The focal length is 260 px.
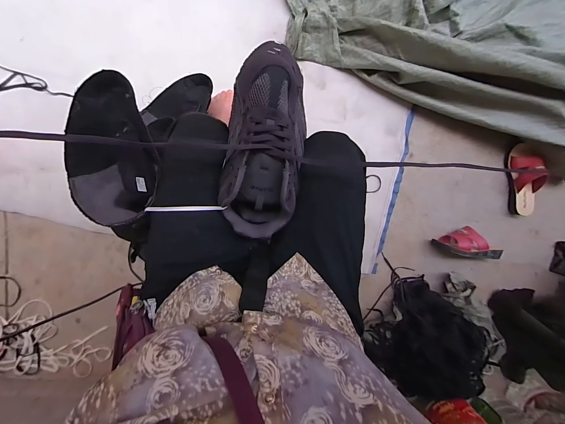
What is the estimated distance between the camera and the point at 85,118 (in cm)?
42.1

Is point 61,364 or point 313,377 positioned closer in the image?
point 313,377

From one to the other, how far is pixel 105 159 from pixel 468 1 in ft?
3.17

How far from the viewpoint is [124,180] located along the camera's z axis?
19.38 inches

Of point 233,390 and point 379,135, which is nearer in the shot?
point 233,390

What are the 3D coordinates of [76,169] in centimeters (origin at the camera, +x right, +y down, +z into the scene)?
(-35.0, -7.2, 44.9)

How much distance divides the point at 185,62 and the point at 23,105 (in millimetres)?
465

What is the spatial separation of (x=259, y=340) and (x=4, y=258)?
992 mm

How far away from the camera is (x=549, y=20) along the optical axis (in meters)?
0.71

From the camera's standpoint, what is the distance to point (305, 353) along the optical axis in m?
0.26

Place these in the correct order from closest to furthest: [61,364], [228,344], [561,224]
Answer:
1. [228,344]
2. [61,364]
3. [561,224]

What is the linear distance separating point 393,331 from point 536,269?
0.60m

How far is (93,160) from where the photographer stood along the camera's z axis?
46.6 cm

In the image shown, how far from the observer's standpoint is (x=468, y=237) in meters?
0.86

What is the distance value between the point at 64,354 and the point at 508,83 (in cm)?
154.6

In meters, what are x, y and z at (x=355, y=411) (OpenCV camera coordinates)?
(0.060, 0.164, 0.217)

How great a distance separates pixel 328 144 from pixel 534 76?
662 mm

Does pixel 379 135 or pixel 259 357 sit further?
pixel 379 135

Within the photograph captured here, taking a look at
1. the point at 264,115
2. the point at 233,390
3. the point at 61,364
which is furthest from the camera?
the point at 61,364

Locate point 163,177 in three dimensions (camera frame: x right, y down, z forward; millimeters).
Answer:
(-185, -54, 411)

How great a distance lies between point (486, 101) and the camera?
2.421 ft

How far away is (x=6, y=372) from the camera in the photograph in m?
0.83

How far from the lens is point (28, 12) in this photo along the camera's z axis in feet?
2.34
